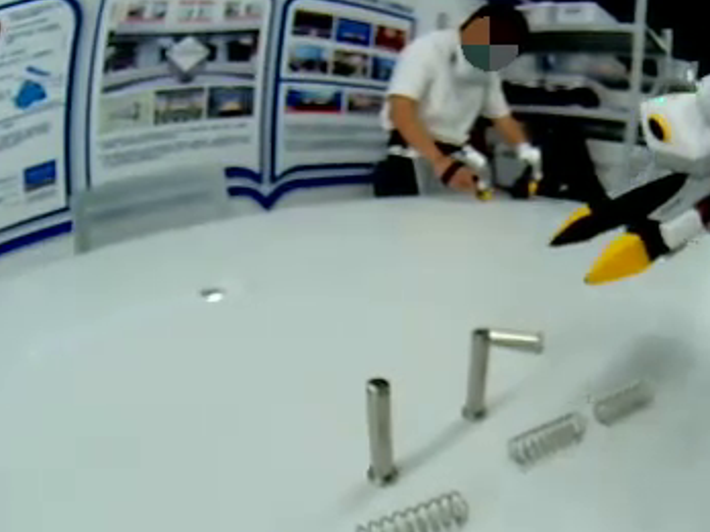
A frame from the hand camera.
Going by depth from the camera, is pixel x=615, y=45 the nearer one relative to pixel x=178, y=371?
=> No
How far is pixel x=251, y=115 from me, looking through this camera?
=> About 2.182 metres
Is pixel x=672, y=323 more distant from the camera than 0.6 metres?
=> No
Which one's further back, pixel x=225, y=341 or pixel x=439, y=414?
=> Pixel x=225, y=341
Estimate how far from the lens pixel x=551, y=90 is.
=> About 2.175 metres
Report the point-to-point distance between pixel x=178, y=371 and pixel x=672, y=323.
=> About 0.521 metres
